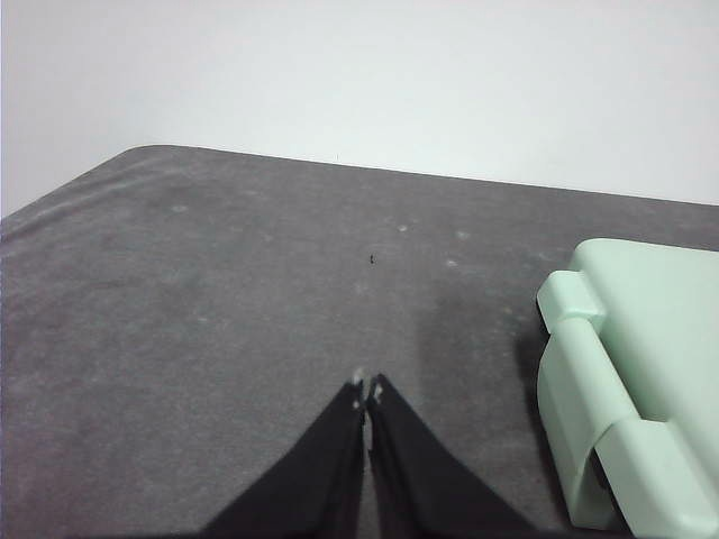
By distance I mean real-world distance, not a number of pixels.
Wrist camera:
What is the Euclidean distance between the spot at (351, 426) and the spot at (522, 272)? A rough figure will do. Reply in plain English.
About 414mm.

How far is it from the spot at (540, 282) over to the spot at (108, 373)? A rough figure will do. Reply in plain English.
353mm or so.

Tell me which of the spot at (335, 212) and the spot at (540, 282) is more distant from the lens. Reply in plain English.
That would be the spot at (335, 212).

